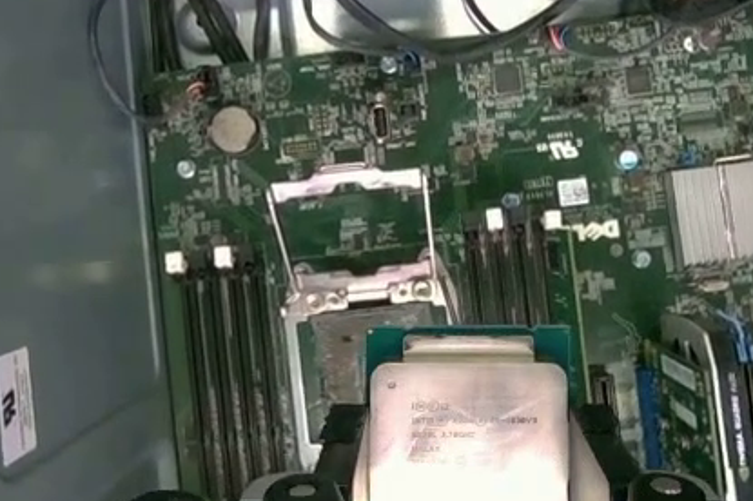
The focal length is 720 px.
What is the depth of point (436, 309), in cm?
31.1
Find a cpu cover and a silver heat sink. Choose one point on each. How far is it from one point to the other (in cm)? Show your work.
Cpu cover: pixel (349, 184), depth ≈ 31.8 cm
Silver heat sink: pixel (726, 215), depth ≈ 30.9 cm
Offset in the image plane ≈ 16.4 cm
Depth offset = 31.8 - 30.9 = 0.9 cm
Distance = sqrt(offset in the image plane^2 + depth offset^2) = sqrt(16.4^2 + 0.9^2) = 16.4 cm
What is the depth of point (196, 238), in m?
0.316
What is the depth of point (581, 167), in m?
0.319
